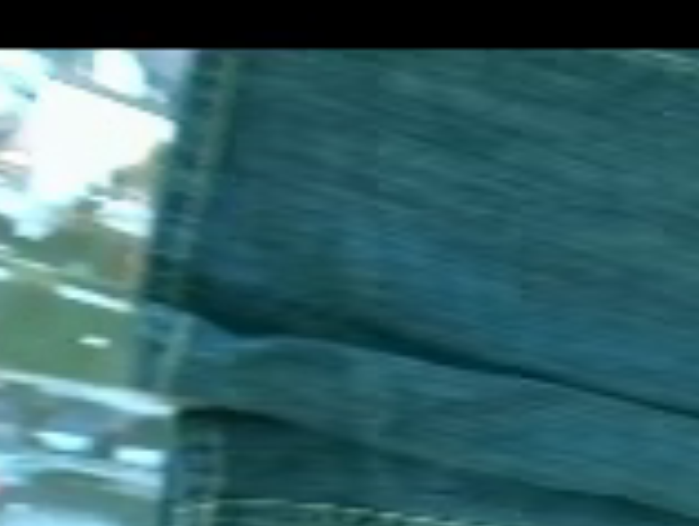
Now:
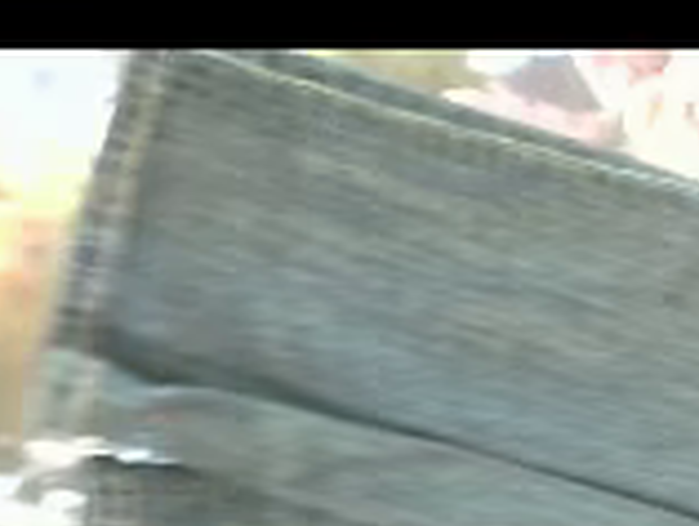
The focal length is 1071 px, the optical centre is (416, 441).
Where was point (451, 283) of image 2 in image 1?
[555, 207]
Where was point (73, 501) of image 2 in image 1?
[166, 460]
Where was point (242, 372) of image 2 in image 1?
[333, 315]
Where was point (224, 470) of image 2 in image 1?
[319, 418]
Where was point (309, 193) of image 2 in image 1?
[397, 115]
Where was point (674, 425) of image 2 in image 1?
out of view
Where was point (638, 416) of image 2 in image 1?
out of view
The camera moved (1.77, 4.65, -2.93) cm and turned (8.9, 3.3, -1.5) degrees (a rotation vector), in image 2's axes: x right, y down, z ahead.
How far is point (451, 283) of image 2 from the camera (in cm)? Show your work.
Match in image 1: (555, 207)
Lens distortion: small
Corrected for the turn = (555, 207) rotated by (-8.9, -3.3, 1.5) degrees = (494, 381)
Shift in y = 381 - 283 = 98 px
Pixels from centre = 381 - 441 = -60 px
Depth = (focal length * move down - pixels from centre * move ahead) / shift = (1071 * 4.65 - (-60) * (-2.93)) / 98 = (4980.15 - 175.8) / 98 = 4804.35 / 98 = 49.0 cm
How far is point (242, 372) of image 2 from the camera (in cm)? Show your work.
Match in image 1: (333, 315)
Lens distortion: small
Corrected for the turn = (333, 315) rotated by (-8.9, -3.3, 1.5) degrees = (272, 479)
Shift in y = 479 - 372 = 107 px
Pixels from centre = 479 - 441 = 38 px
Depth = (focal length * move down - pixels from centre * move ahead) / shift = (1071 * 4.65 - 38 * (-2.93)) / 107 = (4980.15 - (-111.34)) / 107 = 5091.49 / 107 = 47.6 cm
